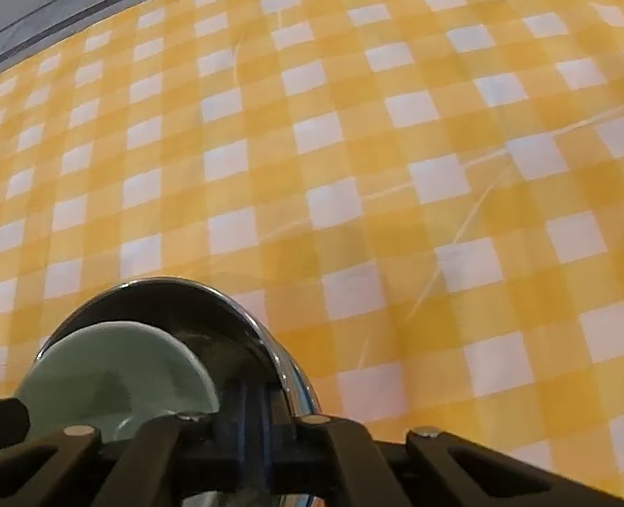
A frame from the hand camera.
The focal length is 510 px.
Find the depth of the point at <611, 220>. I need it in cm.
25.4 cm
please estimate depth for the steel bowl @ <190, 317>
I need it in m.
0.169 m
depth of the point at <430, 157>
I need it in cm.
30.0 cm
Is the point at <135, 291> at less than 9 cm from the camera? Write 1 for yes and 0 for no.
0
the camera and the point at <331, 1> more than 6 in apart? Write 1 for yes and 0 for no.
1
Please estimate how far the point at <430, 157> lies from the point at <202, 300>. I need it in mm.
188 mm
